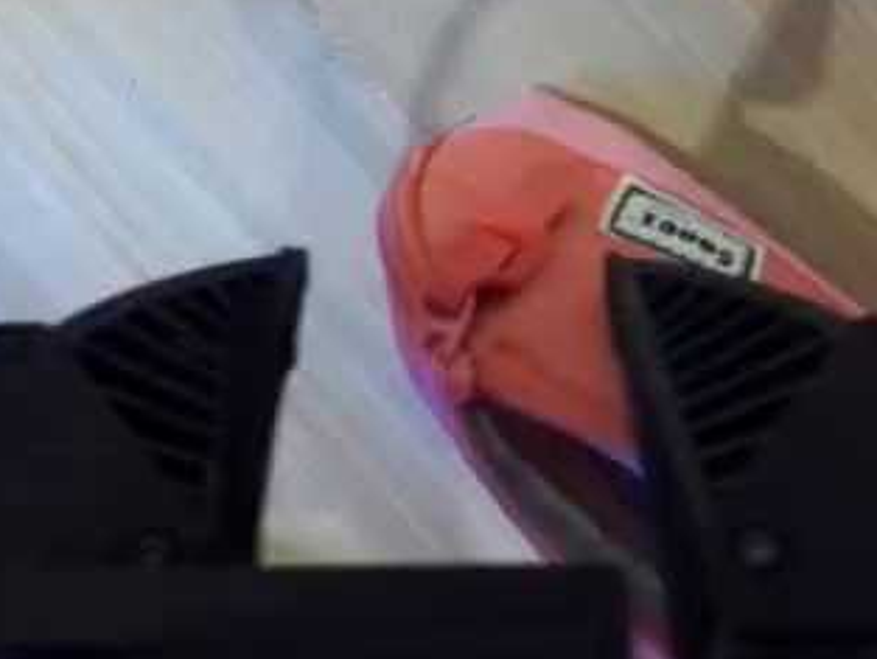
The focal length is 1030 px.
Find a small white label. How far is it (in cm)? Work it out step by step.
Location: (645, 217)
Edge pixels: (609, 202), (760, 255)
Size in pixels = sqrt((760 - 609)**2 + (255 - 202)**2) = 160 px
True size ~ 3.7 cm
Distance from the camera = focal length * true size / size in pixels = 1030 * 3.7 / 160 = 23.8 cm
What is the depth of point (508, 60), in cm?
27.5
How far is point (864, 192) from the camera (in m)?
0.26
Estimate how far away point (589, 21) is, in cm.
26.5
